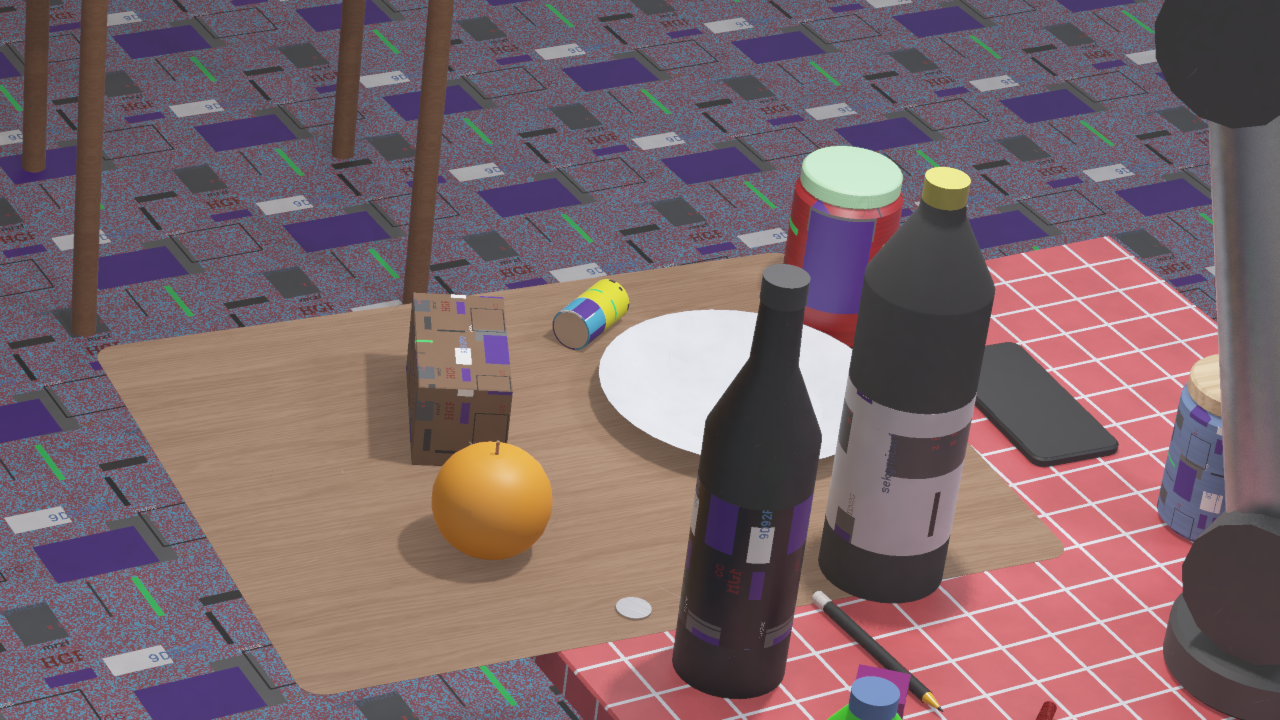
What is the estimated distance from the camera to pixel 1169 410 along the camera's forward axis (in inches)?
108.66

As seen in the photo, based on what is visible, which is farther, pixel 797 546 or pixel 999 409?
pixel 999 409

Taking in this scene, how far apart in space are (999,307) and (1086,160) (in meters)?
1.835

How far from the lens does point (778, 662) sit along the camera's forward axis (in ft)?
7.825

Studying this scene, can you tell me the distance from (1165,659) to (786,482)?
0.338 metres

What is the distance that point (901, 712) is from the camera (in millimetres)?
2343

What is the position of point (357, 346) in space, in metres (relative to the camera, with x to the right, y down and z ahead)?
(-0.212, -0.010, 2.710)

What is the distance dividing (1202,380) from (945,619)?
26.1 cm

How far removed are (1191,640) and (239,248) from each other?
201.2 cm

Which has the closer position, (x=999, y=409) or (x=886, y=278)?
(x=886, y=278)

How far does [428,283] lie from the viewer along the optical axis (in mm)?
4136

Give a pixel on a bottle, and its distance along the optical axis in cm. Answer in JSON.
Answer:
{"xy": [751, 509], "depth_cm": 230.5}

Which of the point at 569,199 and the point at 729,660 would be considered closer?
the point at 729,660

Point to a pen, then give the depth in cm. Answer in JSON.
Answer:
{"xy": [872, 647], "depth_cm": 243.5}

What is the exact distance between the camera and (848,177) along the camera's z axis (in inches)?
107.43

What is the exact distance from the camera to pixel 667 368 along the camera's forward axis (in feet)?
8.924

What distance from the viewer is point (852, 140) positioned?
464.3 cm

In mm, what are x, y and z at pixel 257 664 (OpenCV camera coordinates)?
(-375, 299, 3547)

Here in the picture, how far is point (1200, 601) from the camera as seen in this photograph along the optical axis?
2413 millimetres
